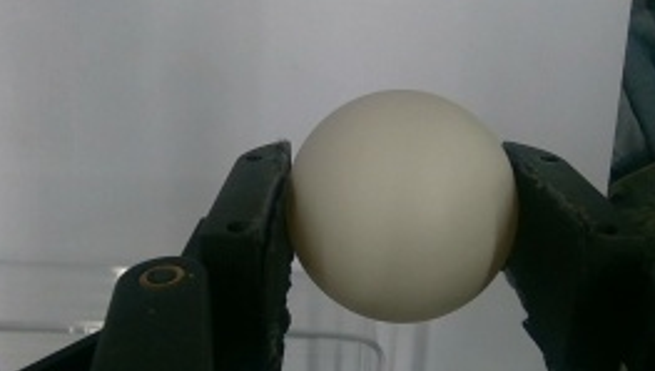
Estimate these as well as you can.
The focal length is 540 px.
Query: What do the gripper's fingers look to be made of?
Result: Dark, rough-edged plastic or rubber
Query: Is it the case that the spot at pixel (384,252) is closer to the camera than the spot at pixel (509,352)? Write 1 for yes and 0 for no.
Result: 1
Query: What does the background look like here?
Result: It is mostly a plain, pale grey-white surface, with something darker at the right edge.
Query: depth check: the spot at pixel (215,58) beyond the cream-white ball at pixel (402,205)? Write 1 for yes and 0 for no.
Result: 1
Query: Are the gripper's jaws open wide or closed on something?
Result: The jaws are closed around a pale ball, holding it between them.
